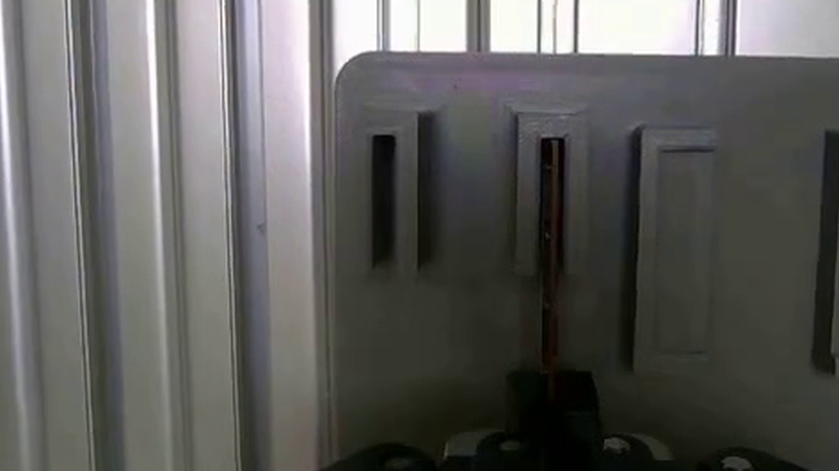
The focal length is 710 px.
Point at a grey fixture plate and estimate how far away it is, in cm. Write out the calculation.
Position in the image: (784, 290)
Edges: (693, 458), (704, 60)
Span in pixels = √((704 - 693)² + (458 - 60)²) = 398 px
Actual span ≈ 9.9 cm
Depth = focal length · actual span / span in pixels = 710 · 9.9 / 398 = 17.7 cm
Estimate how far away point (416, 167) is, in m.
0.153
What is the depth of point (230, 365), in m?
0.185
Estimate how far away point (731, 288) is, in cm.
17.1
